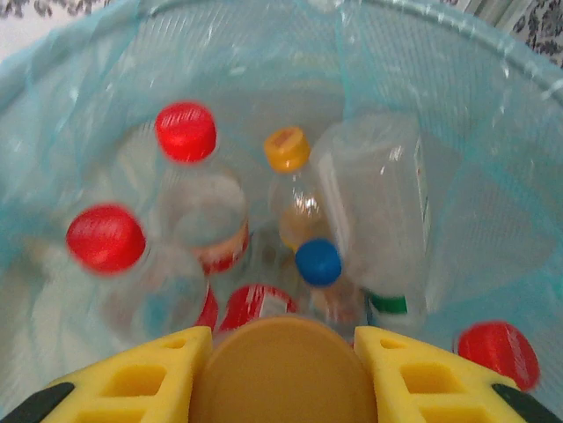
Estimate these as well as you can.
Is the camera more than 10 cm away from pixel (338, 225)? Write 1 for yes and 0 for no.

1

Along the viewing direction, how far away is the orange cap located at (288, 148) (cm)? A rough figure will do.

23 cm

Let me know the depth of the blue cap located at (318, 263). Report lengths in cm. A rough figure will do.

23 cm

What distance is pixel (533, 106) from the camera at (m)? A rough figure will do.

0.18 m

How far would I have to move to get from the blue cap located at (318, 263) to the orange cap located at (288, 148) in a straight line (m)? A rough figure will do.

0.08 m

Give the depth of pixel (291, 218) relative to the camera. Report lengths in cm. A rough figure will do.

25 cm

